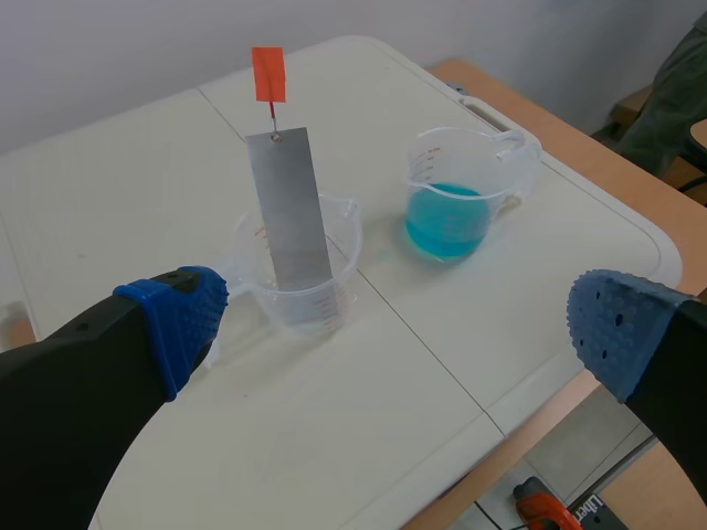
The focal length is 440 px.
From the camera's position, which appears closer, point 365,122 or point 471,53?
point 365,122

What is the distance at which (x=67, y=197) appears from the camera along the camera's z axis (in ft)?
1.471

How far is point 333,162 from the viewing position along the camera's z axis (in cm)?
48.2

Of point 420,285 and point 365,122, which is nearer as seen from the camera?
point 420,285

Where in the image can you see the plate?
(293, 211)

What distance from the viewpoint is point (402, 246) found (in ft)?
1.350

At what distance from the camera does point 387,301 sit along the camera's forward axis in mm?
374

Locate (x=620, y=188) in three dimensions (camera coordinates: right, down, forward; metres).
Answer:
(0.479, -0.156, 0.784)

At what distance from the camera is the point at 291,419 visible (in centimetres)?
31.5

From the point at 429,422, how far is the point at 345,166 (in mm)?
287

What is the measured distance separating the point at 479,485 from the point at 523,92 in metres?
1.112

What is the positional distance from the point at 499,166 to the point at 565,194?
0.110 metres

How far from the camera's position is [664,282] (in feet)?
1.266

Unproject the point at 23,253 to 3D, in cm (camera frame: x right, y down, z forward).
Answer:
(-31.2, -1.9, 40.2)

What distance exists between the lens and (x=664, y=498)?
47.5cm

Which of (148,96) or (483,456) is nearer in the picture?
(483,456)

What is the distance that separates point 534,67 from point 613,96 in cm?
63.1

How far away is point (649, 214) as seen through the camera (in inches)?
29.35
